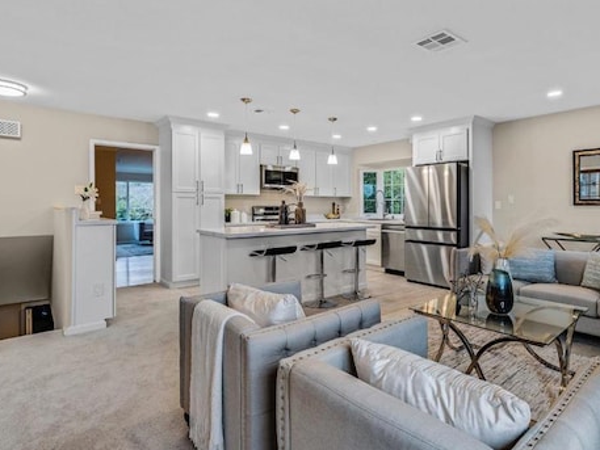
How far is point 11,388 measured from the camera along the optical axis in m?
2.85

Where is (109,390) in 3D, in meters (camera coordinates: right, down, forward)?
(-1.25, 1.10, 2.73)

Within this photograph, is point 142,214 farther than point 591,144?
Yes

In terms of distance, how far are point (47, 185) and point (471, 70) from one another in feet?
17.7

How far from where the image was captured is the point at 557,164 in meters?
4.65

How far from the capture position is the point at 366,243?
4.87 m

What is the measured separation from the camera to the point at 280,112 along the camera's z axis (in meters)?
5.01

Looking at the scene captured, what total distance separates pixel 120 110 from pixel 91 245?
7.11 ft

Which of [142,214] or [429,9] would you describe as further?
[142,214]

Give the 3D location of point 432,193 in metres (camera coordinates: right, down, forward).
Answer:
(2.06, -0.49, 5.40)

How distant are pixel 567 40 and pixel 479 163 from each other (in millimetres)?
2770

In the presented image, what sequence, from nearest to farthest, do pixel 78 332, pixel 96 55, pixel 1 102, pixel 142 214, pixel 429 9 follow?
pixel 429 9 < pixel 96 55 < pixel 78 332 < pixel 1 102 < pixel 142 214

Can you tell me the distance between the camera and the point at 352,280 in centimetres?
503

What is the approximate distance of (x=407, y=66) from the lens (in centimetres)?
319

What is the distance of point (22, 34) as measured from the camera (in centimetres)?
297

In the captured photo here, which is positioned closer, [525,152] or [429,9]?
[429,9]

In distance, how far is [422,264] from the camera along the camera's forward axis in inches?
220

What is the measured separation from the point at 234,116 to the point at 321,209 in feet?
10.6

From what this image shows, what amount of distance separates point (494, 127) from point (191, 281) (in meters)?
5.23

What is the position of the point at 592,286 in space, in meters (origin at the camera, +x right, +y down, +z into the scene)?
(2.71, 0.57, 3.10)

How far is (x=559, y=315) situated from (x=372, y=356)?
6.33 feet

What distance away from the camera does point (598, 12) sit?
2121mm

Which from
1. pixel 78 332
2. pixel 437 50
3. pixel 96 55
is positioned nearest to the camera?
pixel 437 50
